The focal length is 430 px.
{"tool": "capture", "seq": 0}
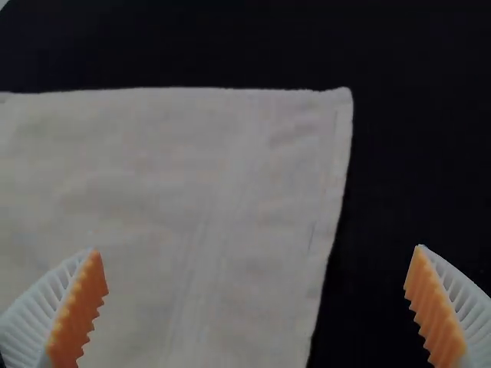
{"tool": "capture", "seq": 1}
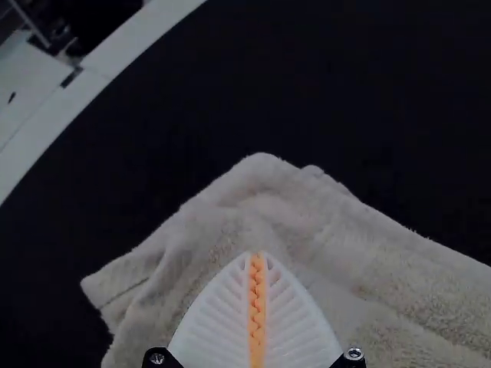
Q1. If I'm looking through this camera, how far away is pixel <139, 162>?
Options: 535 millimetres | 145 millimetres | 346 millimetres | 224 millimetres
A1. 346 millimetres

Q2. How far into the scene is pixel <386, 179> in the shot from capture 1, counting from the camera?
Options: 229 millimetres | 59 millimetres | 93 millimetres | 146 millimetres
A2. 229 millimetres

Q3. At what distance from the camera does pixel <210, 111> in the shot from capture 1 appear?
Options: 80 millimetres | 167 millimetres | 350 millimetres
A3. 350 millimetres

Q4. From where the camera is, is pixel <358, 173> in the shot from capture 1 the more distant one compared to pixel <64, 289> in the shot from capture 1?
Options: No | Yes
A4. No

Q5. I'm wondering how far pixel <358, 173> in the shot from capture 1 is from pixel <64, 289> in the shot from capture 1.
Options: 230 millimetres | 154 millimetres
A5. 230 millimetres

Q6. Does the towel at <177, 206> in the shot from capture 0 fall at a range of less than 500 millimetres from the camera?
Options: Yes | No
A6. Yes

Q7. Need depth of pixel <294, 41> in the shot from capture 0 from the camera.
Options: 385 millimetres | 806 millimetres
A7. 385 millimetres

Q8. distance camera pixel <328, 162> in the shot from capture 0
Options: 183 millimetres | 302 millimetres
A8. 302 millimetres

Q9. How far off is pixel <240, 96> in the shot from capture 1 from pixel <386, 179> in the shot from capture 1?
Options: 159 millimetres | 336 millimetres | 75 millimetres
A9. 159 millimetres

